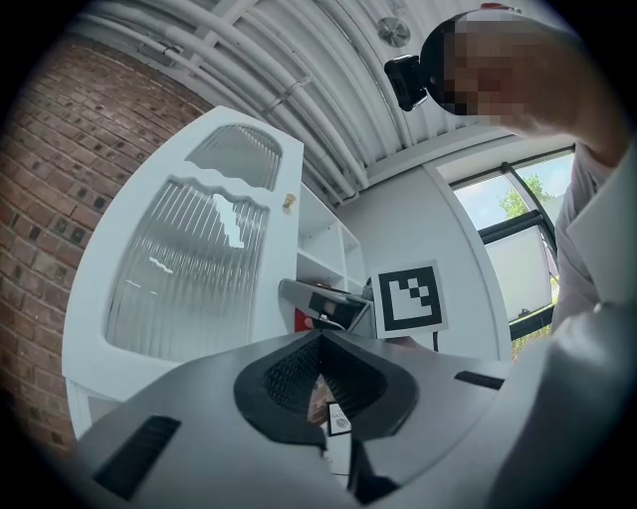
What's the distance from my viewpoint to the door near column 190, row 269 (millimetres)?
I'd say 155 mm.
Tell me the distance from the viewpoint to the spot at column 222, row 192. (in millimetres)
Maybe 202 mm.
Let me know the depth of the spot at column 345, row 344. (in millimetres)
Roughly 83 mm.
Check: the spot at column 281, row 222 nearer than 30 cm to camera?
Yes.
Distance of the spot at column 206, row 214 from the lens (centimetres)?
Close to 18.1 cm.
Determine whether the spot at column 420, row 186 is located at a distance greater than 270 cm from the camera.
No.
